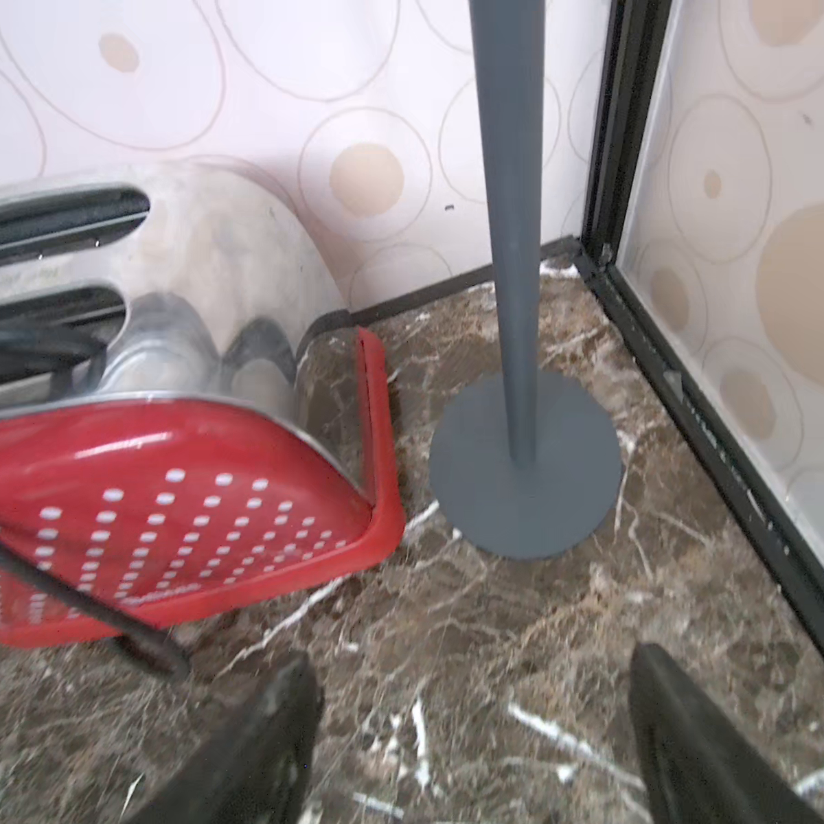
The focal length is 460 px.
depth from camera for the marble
286 millimetres
